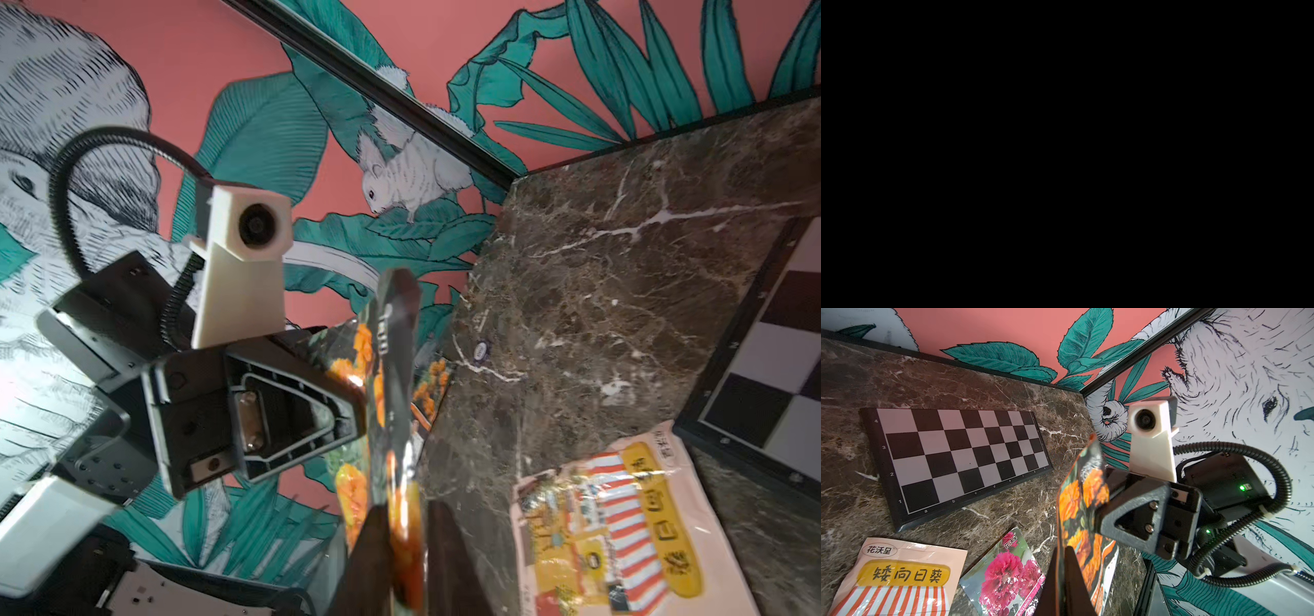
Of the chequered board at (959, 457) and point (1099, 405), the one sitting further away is point (1099, 405).
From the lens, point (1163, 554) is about 13.8 cm away.
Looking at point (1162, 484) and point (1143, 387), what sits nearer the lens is point (1162, 484).
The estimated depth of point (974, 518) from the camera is 28.0 cm.
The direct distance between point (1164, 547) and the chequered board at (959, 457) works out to 27.8 cm.
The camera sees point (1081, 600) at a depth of 6.1 cm.
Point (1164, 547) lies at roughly 13.9 cm from the camera.
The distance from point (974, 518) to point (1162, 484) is 27.4 cm.
